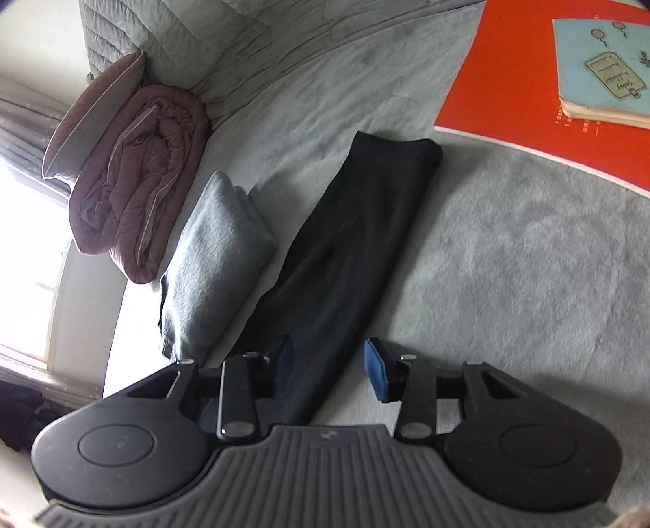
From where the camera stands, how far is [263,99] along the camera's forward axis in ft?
1.402

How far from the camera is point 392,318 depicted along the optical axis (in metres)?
0.161

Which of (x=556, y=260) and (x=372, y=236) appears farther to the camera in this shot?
(x=372, y=236)

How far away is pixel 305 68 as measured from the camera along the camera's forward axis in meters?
0.338

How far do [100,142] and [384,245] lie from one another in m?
0.800

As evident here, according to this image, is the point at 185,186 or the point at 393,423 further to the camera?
the point at 185,186

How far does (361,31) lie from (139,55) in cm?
66.1

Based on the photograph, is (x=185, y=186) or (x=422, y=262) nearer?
(x=422, y=262)

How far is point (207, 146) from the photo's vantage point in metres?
0.677

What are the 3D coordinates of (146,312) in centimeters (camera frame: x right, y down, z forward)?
(-44.0, 10.5, 64.1)

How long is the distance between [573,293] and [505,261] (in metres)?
0.037

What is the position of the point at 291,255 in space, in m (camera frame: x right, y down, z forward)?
(-0.029, -0.012, 0.241)

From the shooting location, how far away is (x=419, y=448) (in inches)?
1.99

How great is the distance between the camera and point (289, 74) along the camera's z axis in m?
0.371

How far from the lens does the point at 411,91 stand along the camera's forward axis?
0.197m

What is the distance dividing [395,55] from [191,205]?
1.708 feet

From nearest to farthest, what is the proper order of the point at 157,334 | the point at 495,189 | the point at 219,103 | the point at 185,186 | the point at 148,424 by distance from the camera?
the point at 148,424 < the point at 495,189 < the point at 157,334 < the point at 219,103 < the point at 185,186

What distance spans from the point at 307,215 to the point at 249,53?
399 mm

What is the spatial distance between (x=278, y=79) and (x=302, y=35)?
87mm

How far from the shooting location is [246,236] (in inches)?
9.76

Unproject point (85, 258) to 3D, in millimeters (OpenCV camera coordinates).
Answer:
(-1859, -84, 1775)

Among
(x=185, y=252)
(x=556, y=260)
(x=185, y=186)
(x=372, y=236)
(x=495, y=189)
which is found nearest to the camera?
(x=556, y=260)

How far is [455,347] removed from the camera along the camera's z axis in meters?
0.129
